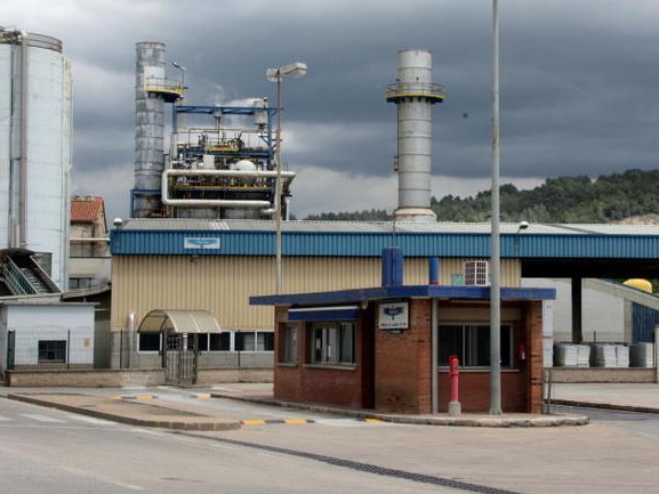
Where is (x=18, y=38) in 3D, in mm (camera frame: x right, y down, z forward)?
(-16792, -11315, 66747)

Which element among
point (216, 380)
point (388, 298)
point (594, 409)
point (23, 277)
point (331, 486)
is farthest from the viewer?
point (23, 277)

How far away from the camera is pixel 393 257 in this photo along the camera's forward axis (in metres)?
30.6

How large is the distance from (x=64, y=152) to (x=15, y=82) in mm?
4756

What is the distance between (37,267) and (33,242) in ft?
8.01

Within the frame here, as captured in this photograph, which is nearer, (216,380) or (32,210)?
(216,380)

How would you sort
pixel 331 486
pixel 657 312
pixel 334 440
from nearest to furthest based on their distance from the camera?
pixel 331 486 → pixel 334 440 → pixel 657 312

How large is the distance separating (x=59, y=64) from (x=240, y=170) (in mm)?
15411

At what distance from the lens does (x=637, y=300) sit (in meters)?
77.0

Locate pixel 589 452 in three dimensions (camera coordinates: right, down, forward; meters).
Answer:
(4.72, 3.73, 21.76)

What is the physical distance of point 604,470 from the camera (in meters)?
18.8

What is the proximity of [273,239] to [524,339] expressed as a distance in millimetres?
25346

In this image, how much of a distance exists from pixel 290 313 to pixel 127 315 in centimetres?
2003

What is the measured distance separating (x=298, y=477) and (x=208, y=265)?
37.5 metres

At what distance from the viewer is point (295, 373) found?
34.9 meters

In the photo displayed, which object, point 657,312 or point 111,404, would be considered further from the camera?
point 657,312

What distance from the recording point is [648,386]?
50.2 m

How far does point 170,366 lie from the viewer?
4959 cm

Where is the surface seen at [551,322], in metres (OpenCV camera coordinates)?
(9.71, 3.31, 52.67)

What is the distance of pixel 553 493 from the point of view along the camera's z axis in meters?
15.9

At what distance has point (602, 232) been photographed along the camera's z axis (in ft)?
185

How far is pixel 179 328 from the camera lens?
4933cm

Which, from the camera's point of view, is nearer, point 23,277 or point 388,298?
point 388,298
